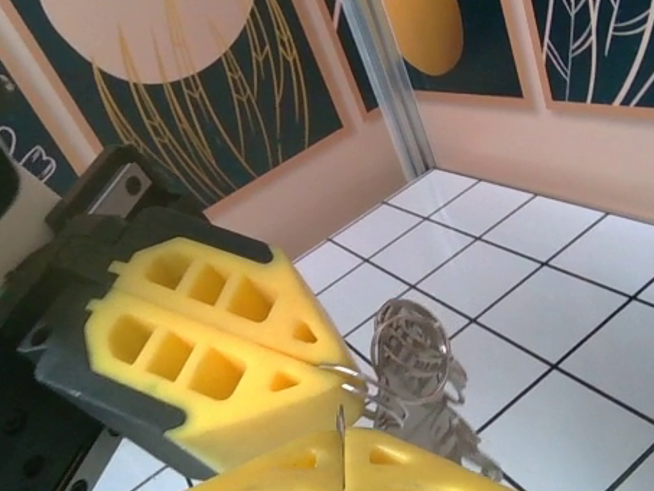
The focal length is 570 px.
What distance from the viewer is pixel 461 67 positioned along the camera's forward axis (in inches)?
28.39

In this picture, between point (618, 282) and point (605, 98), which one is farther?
point (605, 98)

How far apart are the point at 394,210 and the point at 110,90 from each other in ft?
1.30

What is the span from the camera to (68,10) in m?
0.64

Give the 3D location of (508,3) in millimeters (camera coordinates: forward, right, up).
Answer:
(598, 191, 254)

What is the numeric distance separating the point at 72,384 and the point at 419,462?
3.24 inches

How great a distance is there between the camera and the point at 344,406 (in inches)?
4.87

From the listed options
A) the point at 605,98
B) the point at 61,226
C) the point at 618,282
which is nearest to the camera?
the point at 61,226

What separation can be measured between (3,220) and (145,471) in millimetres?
475

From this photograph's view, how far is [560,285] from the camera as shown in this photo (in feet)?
1.78

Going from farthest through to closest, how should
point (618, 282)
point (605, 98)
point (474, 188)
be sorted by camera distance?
point (474, 188) → point (605, 98) → point (618, 282)

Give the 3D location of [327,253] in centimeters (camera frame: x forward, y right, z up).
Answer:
(77.2, 0.0, -1.1)

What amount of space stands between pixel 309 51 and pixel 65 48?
1.013ft

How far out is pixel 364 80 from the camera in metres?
0.84

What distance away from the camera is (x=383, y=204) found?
832 millimetres

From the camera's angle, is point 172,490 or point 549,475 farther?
point 172,490

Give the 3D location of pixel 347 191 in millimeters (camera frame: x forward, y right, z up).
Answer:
(869, 31, 82)

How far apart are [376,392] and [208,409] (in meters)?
0.04

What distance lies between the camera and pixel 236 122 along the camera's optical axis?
766mm

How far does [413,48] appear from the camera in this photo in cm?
77.9

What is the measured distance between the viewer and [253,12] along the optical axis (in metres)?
0.74

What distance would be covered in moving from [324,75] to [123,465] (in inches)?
21.86

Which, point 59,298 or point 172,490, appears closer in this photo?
point 59,298
